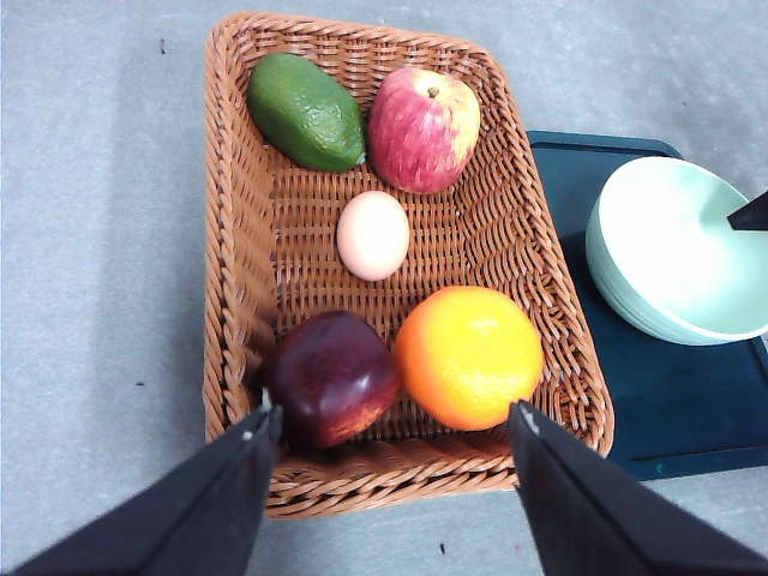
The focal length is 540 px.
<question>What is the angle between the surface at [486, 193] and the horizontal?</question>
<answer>About 64°.</answer>
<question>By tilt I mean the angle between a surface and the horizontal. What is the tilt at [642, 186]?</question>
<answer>About 62°.</answer>
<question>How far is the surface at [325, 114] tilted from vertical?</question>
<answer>About 60°.</answer>
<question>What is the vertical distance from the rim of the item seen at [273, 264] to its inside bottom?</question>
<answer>About 5.6cm.</answer>
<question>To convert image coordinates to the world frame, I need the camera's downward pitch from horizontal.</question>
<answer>About 60°.</answer>
